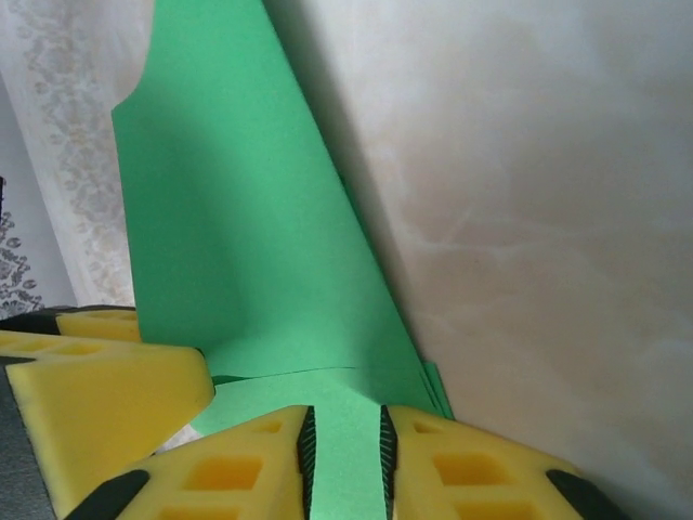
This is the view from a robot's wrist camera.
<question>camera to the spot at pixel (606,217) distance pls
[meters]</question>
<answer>0.051 m.</answer>
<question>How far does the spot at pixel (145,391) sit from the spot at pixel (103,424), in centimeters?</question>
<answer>1.1 cm.</answer>
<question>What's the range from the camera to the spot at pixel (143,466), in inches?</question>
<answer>2.6 in.</answer>
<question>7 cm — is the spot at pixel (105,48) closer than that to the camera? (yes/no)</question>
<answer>No.</answer>
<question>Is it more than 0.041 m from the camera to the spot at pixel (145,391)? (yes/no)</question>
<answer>Yes.</answer>
